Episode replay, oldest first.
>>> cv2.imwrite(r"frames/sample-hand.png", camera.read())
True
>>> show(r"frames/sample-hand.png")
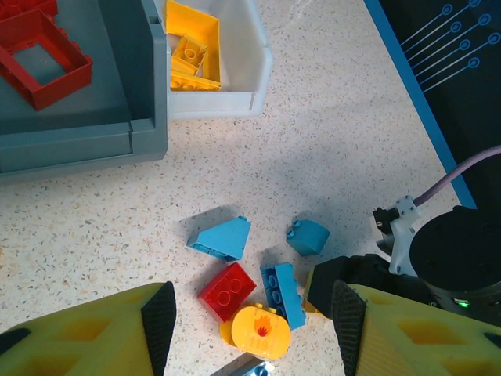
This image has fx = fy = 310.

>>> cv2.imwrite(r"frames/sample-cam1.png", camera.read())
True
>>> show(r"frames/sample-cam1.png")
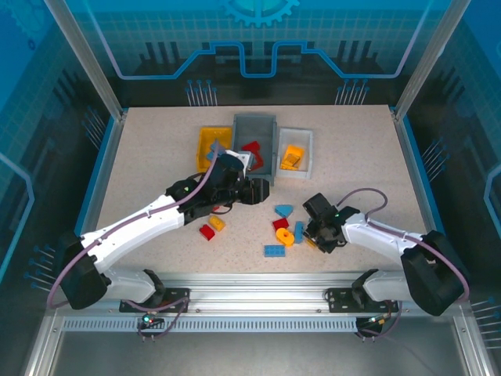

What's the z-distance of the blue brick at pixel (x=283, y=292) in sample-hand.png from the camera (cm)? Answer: 30.2 centimetres.
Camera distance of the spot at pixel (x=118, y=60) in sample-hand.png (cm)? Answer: 30.9 centimetres.
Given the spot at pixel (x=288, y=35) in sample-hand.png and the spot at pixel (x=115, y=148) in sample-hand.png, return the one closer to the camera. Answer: The spot at pixel (x=115, y=148) in sample-hand.png.
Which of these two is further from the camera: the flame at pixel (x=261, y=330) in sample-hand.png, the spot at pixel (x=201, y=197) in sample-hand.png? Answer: The spot at pixel (x=201, y=197) in sample-hand.png.
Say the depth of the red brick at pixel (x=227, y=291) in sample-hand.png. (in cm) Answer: 28.6 centimetres.
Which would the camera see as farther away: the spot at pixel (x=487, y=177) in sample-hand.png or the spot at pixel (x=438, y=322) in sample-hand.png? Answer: The spot at pixel (x=487, y=177) in sample-hand.png.
